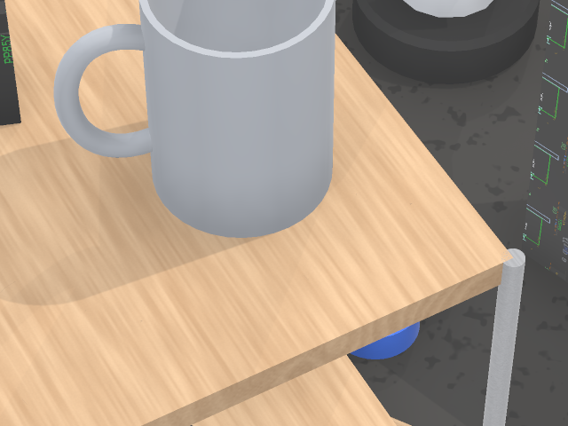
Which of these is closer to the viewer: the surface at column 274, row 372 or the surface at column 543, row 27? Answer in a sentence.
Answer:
For the surface at column 274, row 372 versus the surface at column 543, row 27, closer to the camera is the surface at column 274, row 372.
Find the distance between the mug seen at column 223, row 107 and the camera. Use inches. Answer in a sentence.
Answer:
The distance between the lens and the mug seen at column 223, row 107 is 34.1 in.
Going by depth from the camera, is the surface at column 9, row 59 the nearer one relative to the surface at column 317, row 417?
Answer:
Yes
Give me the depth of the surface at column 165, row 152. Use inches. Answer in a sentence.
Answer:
The surface at column 165, row 152 sits 35.7 in from the camera.
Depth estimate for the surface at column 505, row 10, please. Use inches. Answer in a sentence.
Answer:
In camera coordinates, the surface at column 505, row 10 has a depth of 50.7 in.
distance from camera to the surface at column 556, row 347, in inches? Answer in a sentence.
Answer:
Along the camera's viewing axis, the surface at column 556, row 347 is 46.5 in out.
